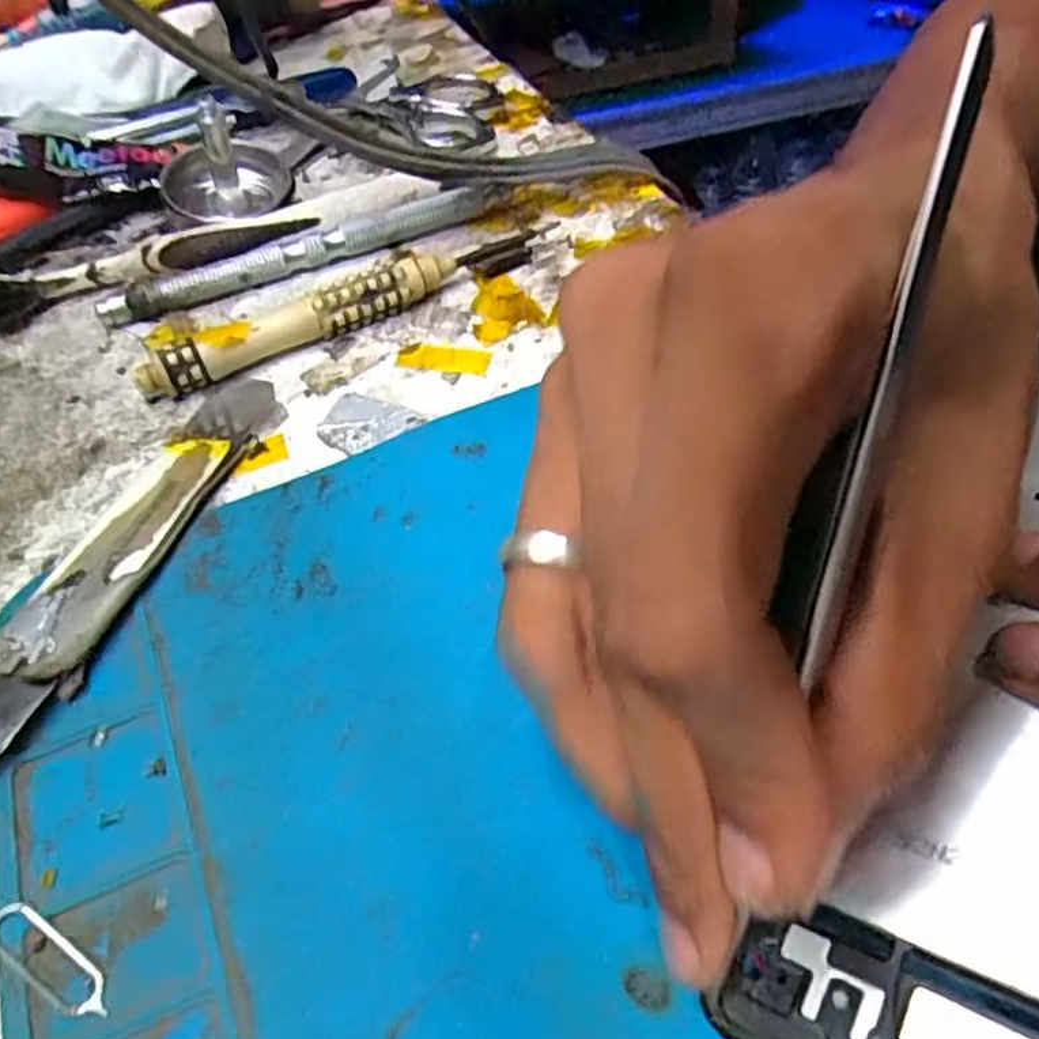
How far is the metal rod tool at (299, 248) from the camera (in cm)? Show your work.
Edges: (99, 315), (499, 193)
True size across the view ≈ 12.9 cm
Apparent size = √((499 - 99)² + (315 - 193)²) = 418 px
Focal length ≈ 760 px
Distance = focal length · true size / apparent size = 760 · 12.9 / 418 = 23.5 cm
